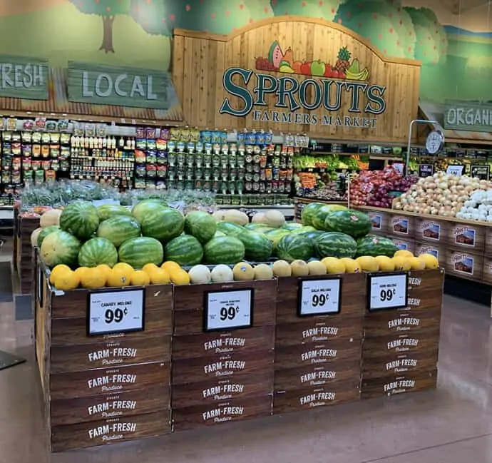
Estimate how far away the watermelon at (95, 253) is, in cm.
286.9
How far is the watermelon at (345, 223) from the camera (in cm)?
361.9
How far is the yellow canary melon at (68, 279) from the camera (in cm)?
260.9
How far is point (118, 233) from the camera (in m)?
3.03
